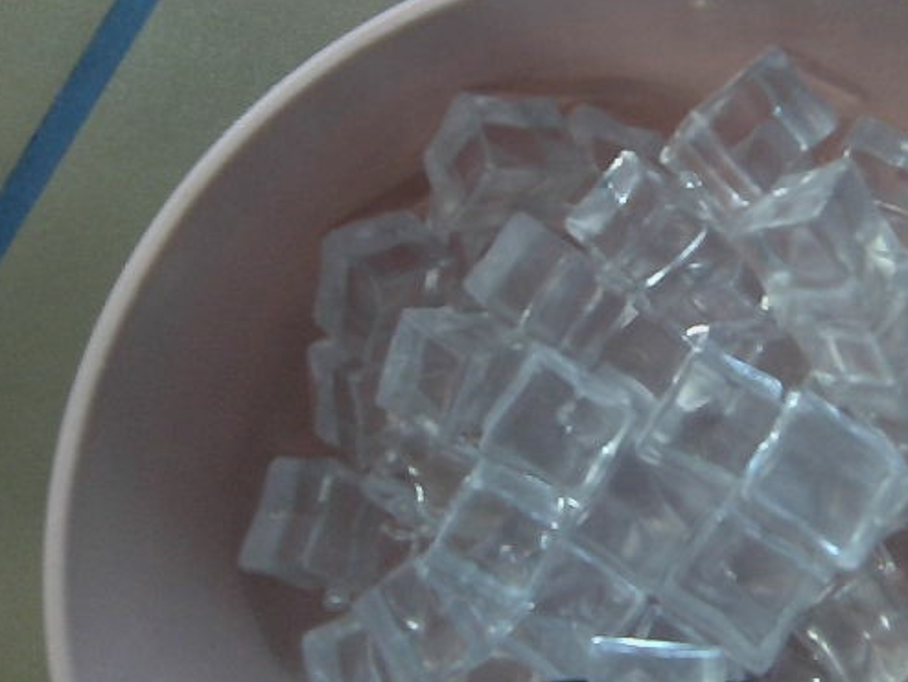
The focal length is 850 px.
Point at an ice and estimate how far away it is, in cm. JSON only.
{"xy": [640, 677], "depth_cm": 14.3}
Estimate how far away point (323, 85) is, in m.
0.135
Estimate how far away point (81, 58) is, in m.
0.234
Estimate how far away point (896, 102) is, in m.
0.160
